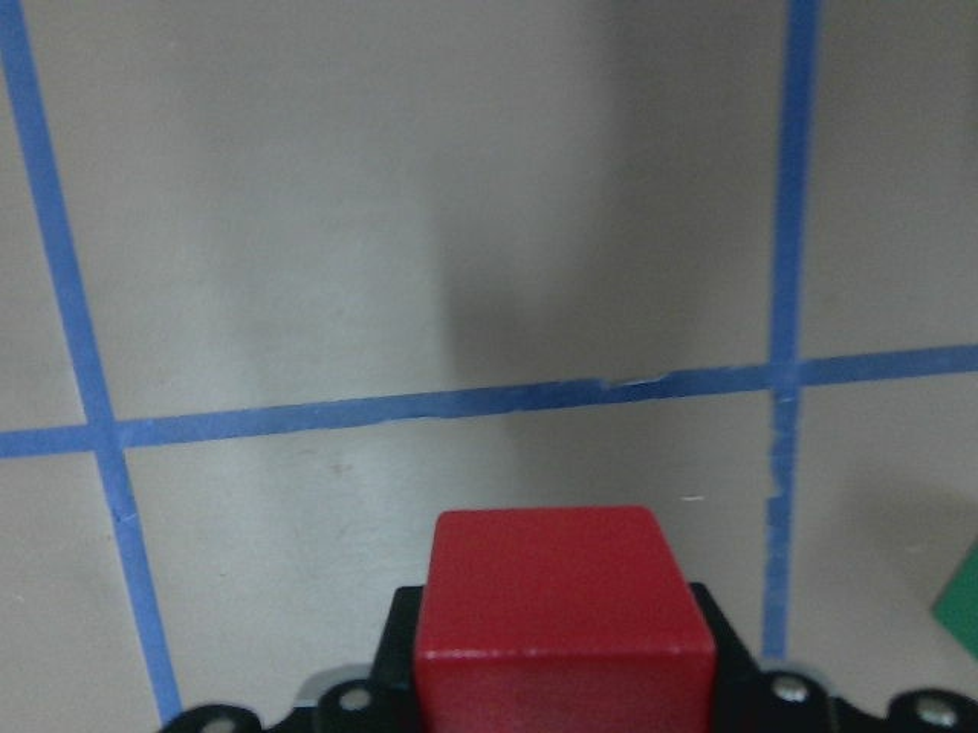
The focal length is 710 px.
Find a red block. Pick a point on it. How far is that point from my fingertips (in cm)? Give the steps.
Where the fingertips would meet: pixel (547, 622), depth ≈ 16.0 cm
Red block: pixel (561, 625), depth ≈ 12.4 cm
Forward = object depth - fingertip depth = 12.4 - 16.0 = -3.6 cm
Right of the fingertips ≈ 0.0 cm
Down from the fingertips ≈ -1.3 cm
Total distance = sqrt(forward^2 + right^2 + down^2) = sqrt((-3.6)^2 + 0.0^2 + (-1.3)^2) = 3.8 cm
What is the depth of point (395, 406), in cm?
26.8
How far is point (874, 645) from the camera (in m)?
0.29
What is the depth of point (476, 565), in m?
0.14
